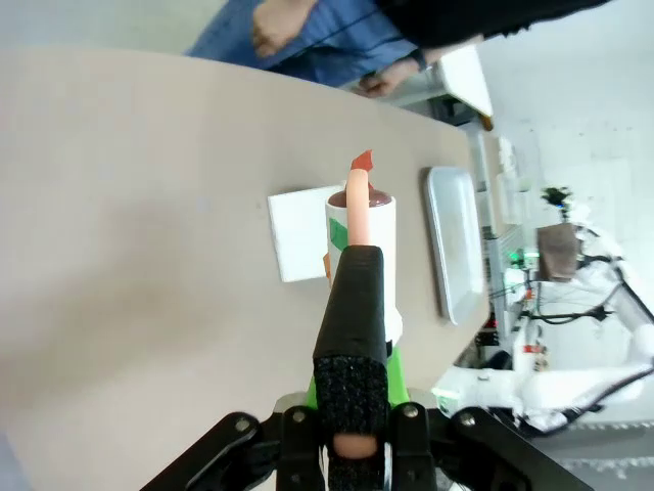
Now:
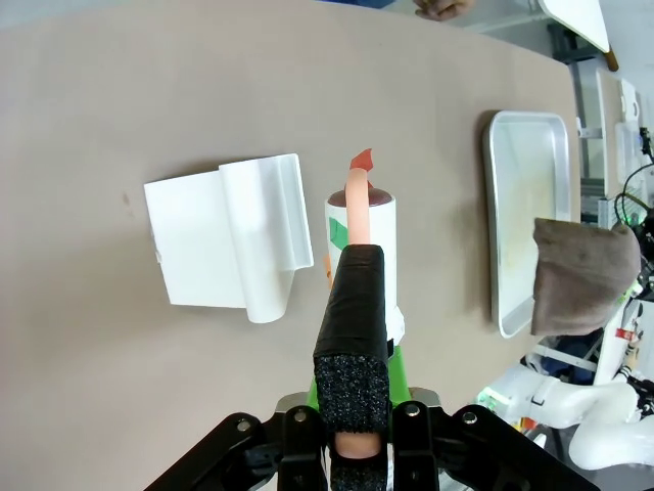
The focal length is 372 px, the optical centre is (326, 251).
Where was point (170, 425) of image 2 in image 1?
[276, 391]
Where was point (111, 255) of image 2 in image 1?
[246, 248]
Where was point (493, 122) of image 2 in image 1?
[430, 174]
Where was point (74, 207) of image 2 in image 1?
[223, 209]
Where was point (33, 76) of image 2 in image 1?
[191, 105]
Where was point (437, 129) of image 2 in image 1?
[400, 180]
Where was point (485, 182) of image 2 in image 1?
[427, 217]
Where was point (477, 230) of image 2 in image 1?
[426, 250]
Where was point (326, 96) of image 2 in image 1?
[348, 156]
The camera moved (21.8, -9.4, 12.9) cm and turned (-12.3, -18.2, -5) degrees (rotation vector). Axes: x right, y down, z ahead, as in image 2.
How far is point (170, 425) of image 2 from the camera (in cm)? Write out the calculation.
In image 1: (276, 391)
Lens distortion: too large to triangulate
Depth by eye ≈ 30.9 cm
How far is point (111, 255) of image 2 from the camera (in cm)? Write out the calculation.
In image 1: (246, 248)
Lens distortion: too large to triangulate
Depth by eye ≈ 26.6 cm
